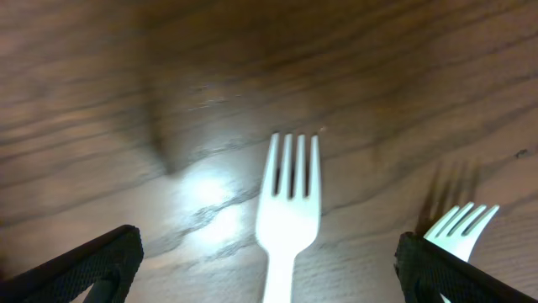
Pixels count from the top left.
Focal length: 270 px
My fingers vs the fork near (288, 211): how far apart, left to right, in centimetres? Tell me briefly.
1.0 centimeters to the right to line up with the fork near (288, 211).
